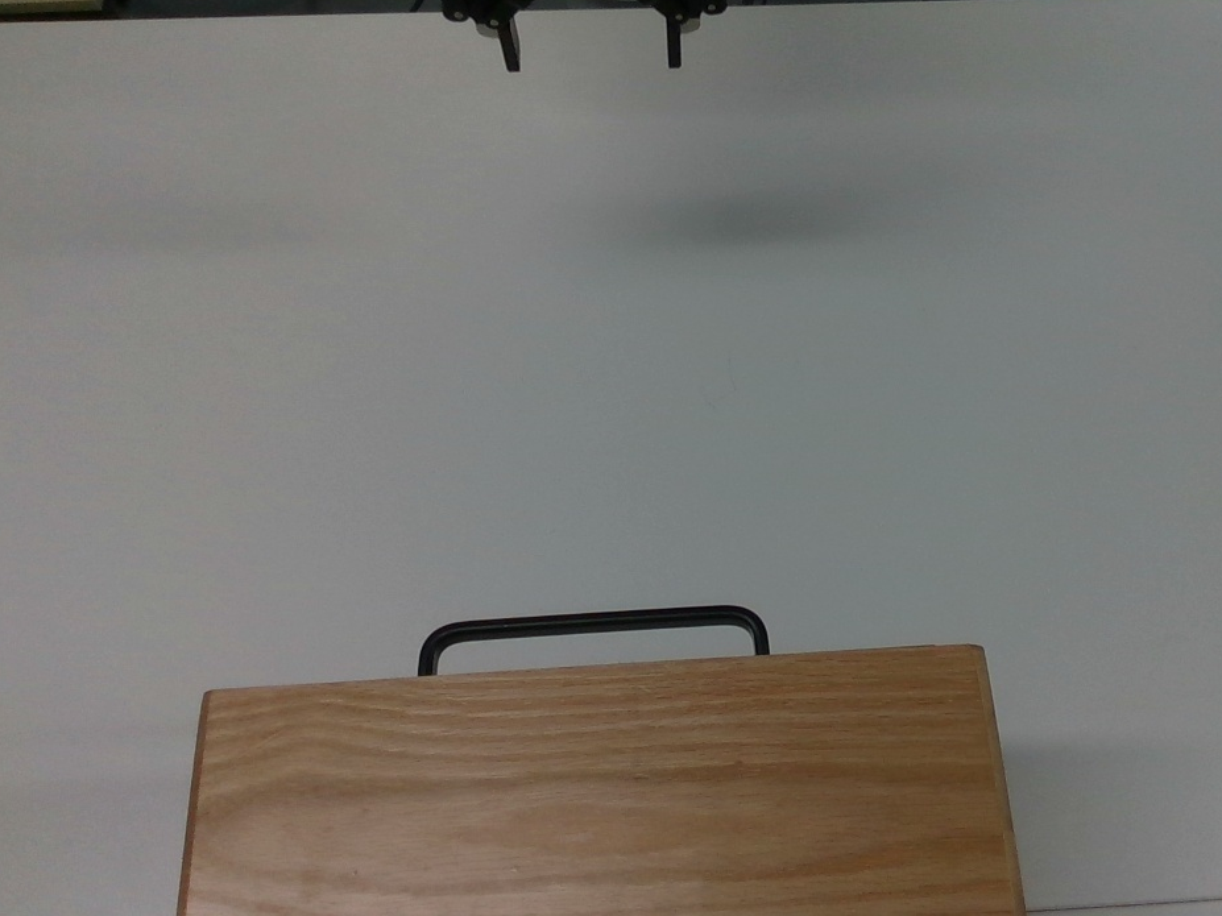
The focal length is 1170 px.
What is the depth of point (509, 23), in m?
0.655
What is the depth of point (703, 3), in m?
0.637
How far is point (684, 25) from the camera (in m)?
0.659
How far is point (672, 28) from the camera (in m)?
0.656
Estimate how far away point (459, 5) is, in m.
0.630
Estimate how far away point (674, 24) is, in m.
0.653
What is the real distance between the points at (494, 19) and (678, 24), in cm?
10.1
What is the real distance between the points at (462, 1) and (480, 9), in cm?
1.5
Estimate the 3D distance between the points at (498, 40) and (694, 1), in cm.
11.4
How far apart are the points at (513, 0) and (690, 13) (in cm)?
9.7
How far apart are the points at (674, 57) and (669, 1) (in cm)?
4.5
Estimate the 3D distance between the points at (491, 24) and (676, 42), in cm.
10.4
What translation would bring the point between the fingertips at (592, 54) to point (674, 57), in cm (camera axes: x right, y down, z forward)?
4.8, 0.5, -1.1
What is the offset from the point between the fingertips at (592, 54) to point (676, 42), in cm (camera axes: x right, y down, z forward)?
5.0, -0.2, -1.5
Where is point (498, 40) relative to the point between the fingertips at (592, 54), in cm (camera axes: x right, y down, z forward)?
-5.0, 0.0, -2.3
